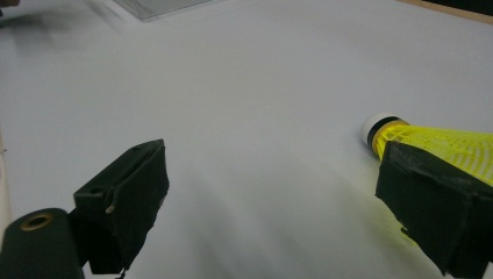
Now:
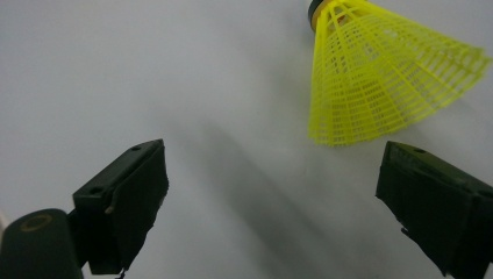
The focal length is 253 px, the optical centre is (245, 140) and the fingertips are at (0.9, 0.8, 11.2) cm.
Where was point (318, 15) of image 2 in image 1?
[376, 142]
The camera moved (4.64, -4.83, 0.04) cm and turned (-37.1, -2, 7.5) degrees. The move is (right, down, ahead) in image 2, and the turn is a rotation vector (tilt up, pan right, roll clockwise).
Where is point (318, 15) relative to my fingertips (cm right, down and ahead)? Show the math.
Match in image 1: (376, 142)
Lens distortion: small
Corrected for the turn = (376, 142) rotated by (37.1, 2, -7.5) degrees = (412, -77)
Parallax in x = 412 - 318 = 94 px
Pixels from centre = 412 - 245 = 167 px
Depth = (focal length * move right - pixels from centre * move ahead) / parallax = (253 * 4.64 - 167 * 0.04) / 94 = (1173.92 - 6.68) / 94 = 1167.24 / 94 = 12.4 cm
Right of the camera = (x - centre x) * depth / focal length = (318 - 245) * 12.4 / 253 = 3.6 cm
Down from the camera = (y - centre y) * depth / focal length = (15 - 140) * 12.4 / 253 = -6.1 cm
From the fingertips = (right, down, depth) - fingertips = (3.6, -6.1, 12.4) - (0.9, 0.8, 11.2) = (2.7, -6.9, 1.2) cm
Would closing now pinch that exact spot? no
